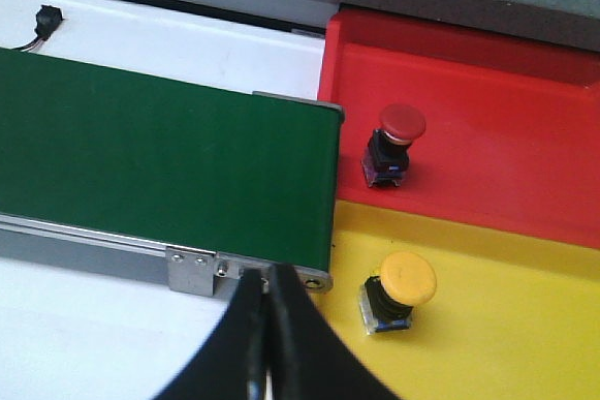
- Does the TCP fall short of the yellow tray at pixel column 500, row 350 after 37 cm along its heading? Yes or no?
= no
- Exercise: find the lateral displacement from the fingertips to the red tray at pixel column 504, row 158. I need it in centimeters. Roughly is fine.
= 23 to the right
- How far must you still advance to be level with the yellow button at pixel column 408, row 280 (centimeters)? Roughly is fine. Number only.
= 19
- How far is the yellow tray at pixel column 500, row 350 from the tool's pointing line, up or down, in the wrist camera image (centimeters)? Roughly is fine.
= 19 down
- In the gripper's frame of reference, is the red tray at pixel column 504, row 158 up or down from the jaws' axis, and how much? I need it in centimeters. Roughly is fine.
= 10 down
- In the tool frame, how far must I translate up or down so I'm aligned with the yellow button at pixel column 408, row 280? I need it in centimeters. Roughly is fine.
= 12 down
